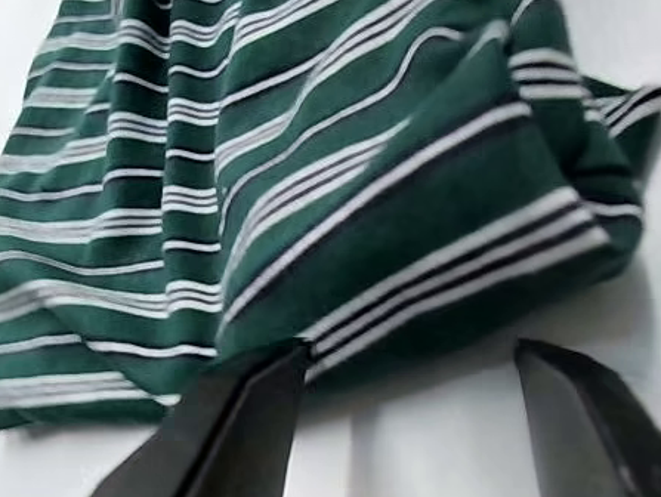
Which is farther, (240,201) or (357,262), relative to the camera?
(240,201)

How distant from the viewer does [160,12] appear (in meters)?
0.24

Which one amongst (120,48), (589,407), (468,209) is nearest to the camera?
(589,407)

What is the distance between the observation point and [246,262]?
0.391 ft

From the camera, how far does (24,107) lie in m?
0.29

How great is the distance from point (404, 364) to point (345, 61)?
8.3 centimetres

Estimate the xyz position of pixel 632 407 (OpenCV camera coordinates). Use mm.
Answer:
(44, 23, 58)

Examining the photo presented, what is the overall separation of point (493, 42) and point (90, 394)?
0.17 m

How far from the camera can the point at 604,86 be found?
0.335 ft

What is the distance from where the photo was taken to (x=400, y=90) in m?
0.11

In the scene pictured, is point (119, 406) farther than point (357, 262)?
Yes

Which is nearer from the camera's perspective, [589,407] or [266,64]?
[589,407]

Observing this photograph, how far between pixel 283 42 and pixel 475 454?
0.14 meters

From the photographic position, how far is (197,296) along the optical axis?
15.8 centimetres

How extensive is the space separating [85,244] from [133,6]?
0.373ft

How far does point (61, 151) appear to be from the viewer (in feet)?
0.82

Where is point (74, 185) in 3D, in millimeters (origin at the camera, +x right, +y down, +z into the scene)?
(-114, -27, 229)

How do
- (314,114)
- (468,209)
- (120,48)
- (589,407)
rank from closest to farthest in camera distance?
(589,407) → (468,209) → (314,114) → (120,48)

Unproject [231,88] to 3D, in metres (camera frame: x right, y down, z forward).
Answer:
(-0.033, -0.055, 0.171)

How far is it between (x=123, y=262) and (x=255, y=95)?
3.22 inches

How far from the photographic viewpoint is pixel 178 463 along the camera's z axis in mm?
59

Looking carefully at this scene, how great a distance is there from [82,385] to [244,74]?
124 mm

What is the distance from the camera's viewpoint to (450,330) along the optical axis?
96mm
